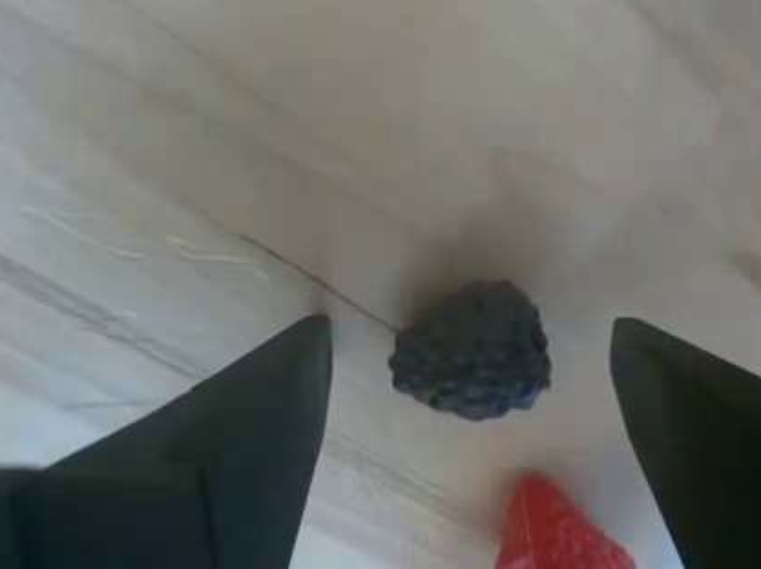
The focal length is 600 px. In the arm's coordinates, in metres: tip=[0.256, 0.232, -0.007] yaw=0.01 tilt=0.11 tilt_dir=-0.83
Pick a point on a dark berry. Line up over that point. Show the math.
Dark berry: pixel (469, 351)
Where the gripper would land: (485, 342)
Gap right in the image ≈ -0.004 m
Gap up in the image ≈ 0.004 m
Image right, in the arm's axes = (cos(yaw), sin(yaw)) = (cos(0.01), sin(0.01)) = (1.000, 0.010)
Image up, in the arm's axes = (-sin(yaw), cos(yaw)) = (-0.010, 1.000)
Move = gap right × image right + gap up × image up = -0.004 × (1.000, 0.010) + 0.004 × (-0.010, 1.000) = (-0.004, 0.004) m
Target = tip + move = (0.256, 0.232) + (-0.004, 0.004) = (0.252, 0.236) m
Distance to move = √((-0.004)² + 0.004²) = 0.006 m
Lined up before the move (within 0.02 m)? 0.006 < 0.02, so yes
